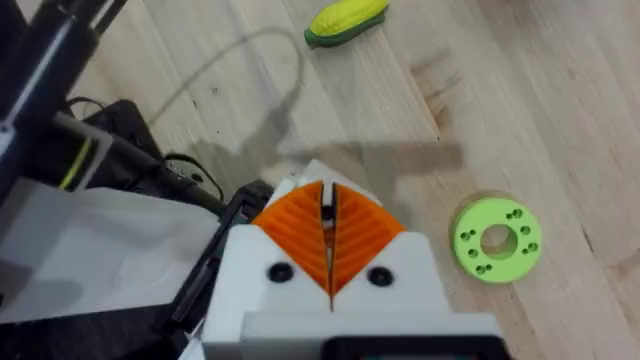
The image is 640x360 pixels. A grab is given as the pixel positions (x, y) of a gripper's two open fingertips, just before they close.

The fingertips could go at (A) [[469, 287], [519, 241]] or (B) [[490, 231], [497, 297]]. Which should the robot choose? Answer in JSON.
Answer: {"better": "B", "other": "finger_hits_object"}

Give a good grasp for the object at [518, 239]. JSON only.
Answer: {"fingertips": [[492, 290], [495, 234]]}

